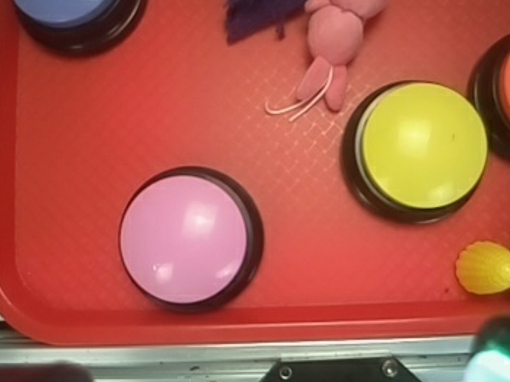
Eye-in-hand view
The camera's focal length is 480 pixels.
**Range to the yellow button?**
About 25.5 centimetres from the camera.

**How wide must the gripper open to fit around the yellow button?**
About 7.0 centimetres, judging by the image.

